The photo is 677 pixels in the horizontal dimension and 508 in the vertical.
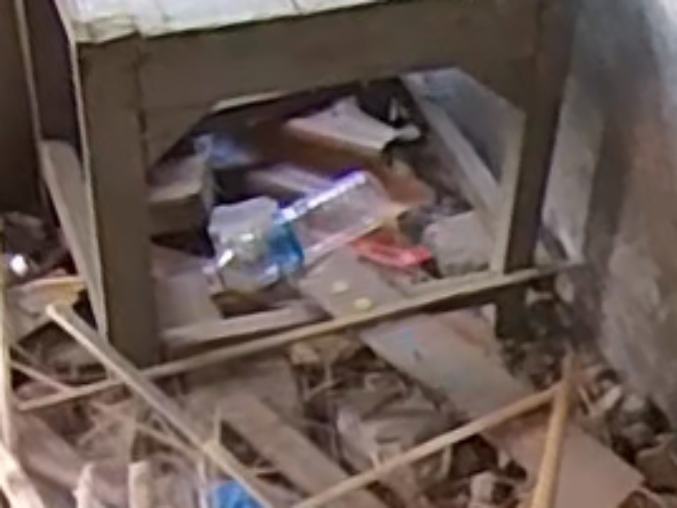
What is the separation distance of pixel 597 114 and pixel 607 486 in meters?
0.34

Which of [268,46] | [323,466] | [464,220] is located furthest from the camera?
[464,220]

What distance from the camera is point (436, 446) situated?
126.0 centimetres

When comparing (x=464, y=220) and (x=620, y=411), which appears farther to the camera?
(x=464, y=220)

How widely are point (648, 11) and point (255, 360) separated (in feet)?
1.67

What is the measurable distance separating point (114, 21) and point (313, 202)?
47.1 cm

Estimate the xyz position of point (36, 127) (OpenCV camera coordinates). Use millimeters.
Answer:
(-323, -136, 1519)

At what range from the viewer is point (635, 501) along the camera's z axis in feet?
3.99

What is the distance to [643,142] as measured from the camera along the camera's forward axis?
1239 millimetres

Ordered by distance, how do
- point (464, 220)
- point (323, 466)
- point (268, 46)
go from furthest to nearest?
1. point (464, 220)
2. point (323, 466)
3. point (268, 46)

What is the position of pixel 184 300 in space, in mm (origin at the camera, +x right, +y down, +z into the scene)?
(-159, 48, 1477)

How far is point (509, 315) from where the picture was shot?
149.1 centimetres

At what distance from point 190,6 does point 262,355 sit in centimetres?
39.0

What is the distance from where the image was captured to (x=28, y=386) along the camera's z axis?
1.33 metres

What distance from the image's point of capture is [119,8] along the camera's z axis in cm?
109.6

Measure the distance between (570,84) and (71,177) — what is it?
56.4 cm

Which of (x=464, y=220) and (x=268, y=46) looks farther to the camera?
(x=464, y=220)

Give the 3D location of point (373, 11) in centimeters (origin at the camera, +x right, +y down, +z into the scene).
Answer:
(2.8, -19.2, 110.4)

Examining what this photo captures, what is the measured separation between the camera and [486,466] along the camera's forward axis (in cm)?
128.2

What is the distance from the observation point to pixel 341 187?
5.026 feet

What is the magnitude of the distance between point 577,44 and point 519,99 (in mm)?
78

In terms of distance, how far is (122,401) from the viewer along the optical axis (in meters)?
1.32

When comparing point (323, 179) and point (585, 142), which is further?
point (323, 179)
